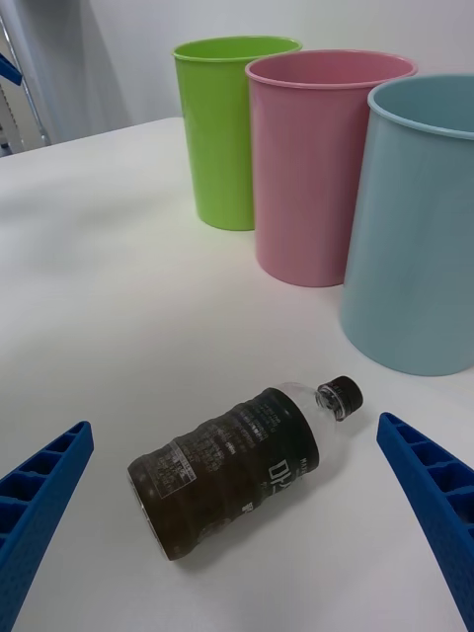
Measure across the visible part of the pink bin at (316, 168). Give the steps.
True size: about 27.1 cm
Edges: (331, 50), (331, 285)
Apparent size = 285 - 50 = 235 px
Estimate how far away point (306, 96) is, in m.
0.346
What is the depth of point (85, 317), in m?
0.471
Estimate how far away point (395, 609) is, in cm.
24.6
